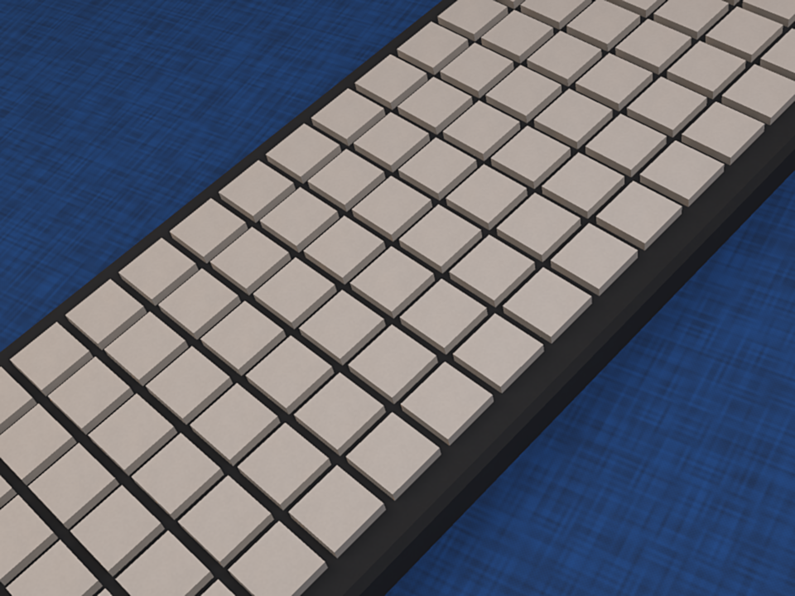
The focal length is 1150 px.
Looking at this photo, what's the depth of pixel column 425, row 542? 26.9 centimeters
Looking at this photo, what's the depth of pixel column 677, row 361? 29.6 centimeters
Looking at this photo, what's the depth of pixel column 582, row 213? 31.2 centimeters
Looking at this photo, what's the depth of pixel column 391, row 239? 31.9 centimeters
Looking at this photo, what's the depth of pixel column 16, row 453? 29.2 centimeters
Looking at this photo, what's the depth of pixel column 72, row 40? 42.6 centimeters
